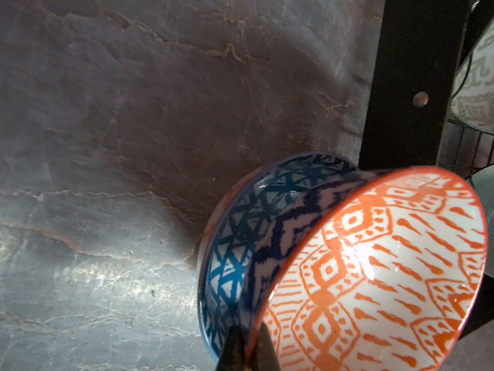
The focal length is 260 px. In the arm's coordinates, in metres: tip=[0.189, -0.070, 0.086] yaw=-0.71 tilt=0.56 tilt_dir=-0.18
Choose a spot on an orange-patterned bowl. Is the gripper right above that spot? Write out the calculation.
Orange-patterned bowl: at (381, 280)
Spot straight below the gripper: (182, 253)
Error right in the image ≈ 0.092 m
Error up in the image ≈ -0.008 m
Image right, in the arm's axes = (cos(yaw), sin(yaw)) = (cos(-0.71), sin(-0.71)) = (0.758, -0.652)
Image up, in the arm's axes = (-sin(yaw), cos(yaw)) = (0.652, 0.758)
Move = error right × image right + error up × image up = 0.092 × (0.758, -0.652) + (-0.008) × (0.652, 0.758) = (0.065, -0.066) m
Goal = tip + move = (0.189, -0.070) + (0.065, -0.066) = (0.254, -0.136) m
Length of the move = √(0.065² + (-0.066)²) = 0.093 m
Lined up (within 0.02 m)? 0.093 ≥ 0.02, so no
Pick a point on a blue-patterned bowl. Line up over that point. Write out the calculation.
Blue-patterned bowl: at (231, 248)
Spot straight below the gripper: (182, 253)
Error right in the image ≈ 0.003 m
Error up in the image ≈ 0.026 m
Image right, in the arm's axes = (cos(yaw), sin(yaw)) = (cos(-0.71), sin(-0.71)) = (0.758, -0.652)
Image up, in the arm's axes = (-sin(yaw), cos(yaw)) = (0.652, 0.758)
Move = error right × image right + error up × image up = 0.003 × (0.758, -0.652) + 0.026 × (0.652, 0.758) = (0.019, 0.018) m
Goal = tip + move = (0.189, -0.070) + (0.019, 0.018) = (0.208, -0.052) m
Length of the move = √(0.019² + 0.018²) = 0.026 m
Lined up already (within 0.02 m)? 0.026 ≥ 0.02, so no
